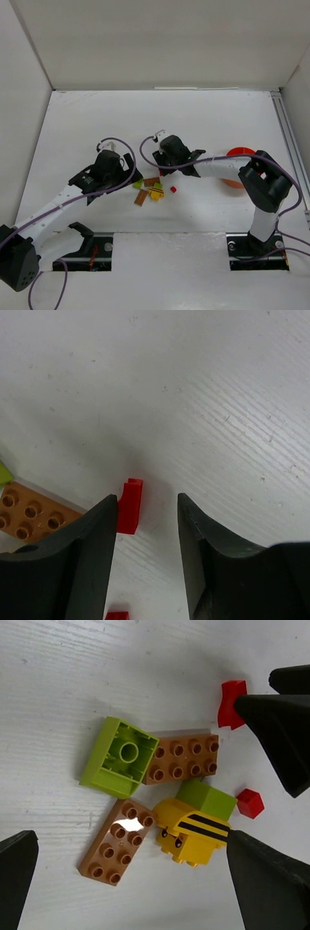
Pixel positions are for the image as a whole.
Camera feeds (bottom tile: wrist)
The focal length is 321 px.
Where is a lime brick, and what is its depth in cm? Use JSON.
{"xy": [119, 756], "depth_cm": 19.6}
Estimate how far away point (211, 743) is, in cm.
23.7
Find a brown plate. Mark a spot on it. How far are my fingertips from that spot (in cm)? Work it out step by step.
Where the fingertips would meet: at (129, 837), depth ≈ 14.9 cm
Brown plate: at (186, 757), depth ≈ 23.4 cm
Ahead = object depth - fingertip depth = 23.4 - 14.9 = 8.5 cm
Right of the fingertips ≈ 3.8 cm
Down from the fingertips ≈ -4.9 cm
Straight-line distance = √(ahead² + right² + down²) = √(8.5² + 3.8² + (-4.9)²) = 10.5 cm
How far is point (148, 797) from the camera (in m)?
0.241
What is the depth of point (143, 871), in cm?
26.2
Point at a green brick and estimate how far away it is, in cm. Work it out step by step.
Position in the image: (205, 797)
Opposite edges: (180, 785), (232, 812)
Size in the image = √((232 - 180)² + (812 - 785)²) = 59 px
Real size ≈ 4.4 cm
Depth = focal length × real size / size in the image = 321 × 4.4 / 59 = 23.9 cm
